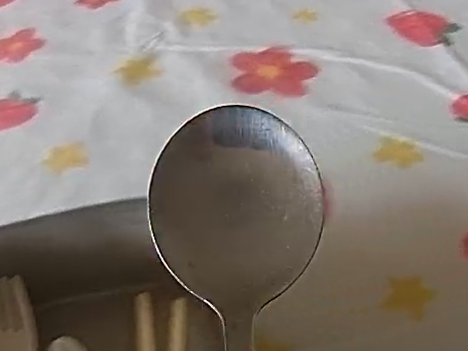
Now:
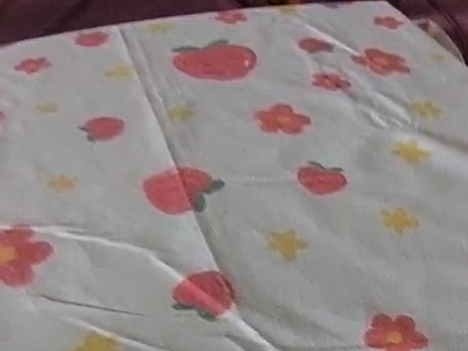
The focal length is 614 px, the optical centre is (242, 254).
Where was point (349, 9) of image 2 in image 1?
out of view
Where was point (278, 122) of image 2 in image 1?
out of view
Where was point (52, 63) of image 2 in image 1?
out of view
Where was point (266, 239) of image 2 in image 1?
out of view
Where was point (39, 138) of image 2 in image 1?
out of view
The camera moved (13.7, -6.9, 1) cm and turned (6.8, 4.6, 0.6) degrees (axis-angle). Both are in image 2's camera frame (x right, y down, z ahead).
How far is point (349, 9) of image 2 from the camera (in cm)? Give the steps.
Same point in image 1: out of view, so can't triangulate
Depth by eye ≈ 66.4 cm
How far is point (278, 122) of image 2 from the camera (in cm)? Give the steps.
Same point in image 1: out of view, so can't triangulate
Depth by eye ≈ 48.4 cm
